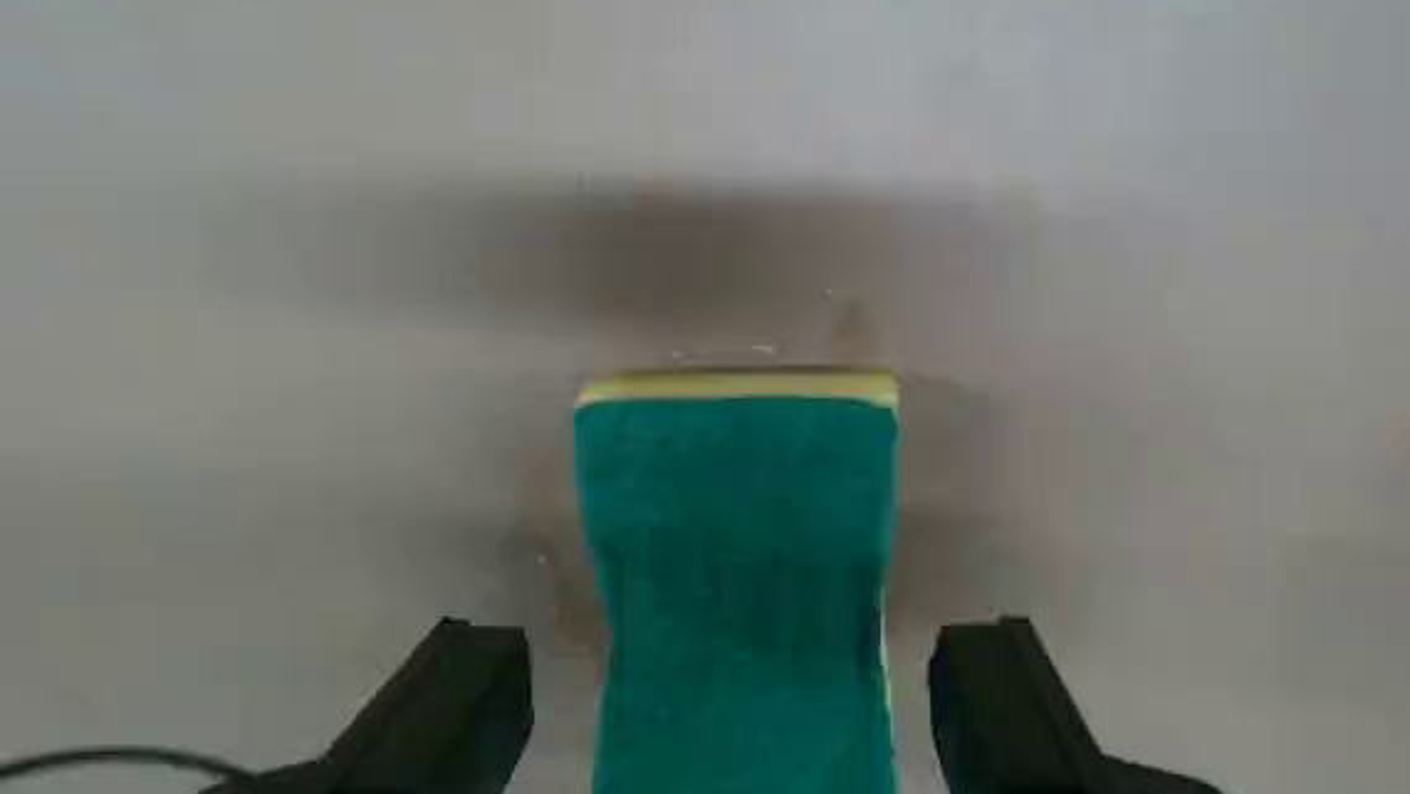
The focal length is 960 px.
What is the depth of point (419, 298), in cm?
21.9
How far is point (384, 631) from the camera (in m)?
0.237
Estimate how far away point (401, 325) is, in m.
0.220
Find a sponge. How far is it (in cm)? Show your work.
Location: (733, 488)
Opposite edges: (607, 603), (881, 603)
Size in pixels = 881 - 607 = 274 px
True size ≈ 5.8 cm
Distance = focal length * true size / size in pixels = 960 * 5.8 / 274 = 20.3 cm
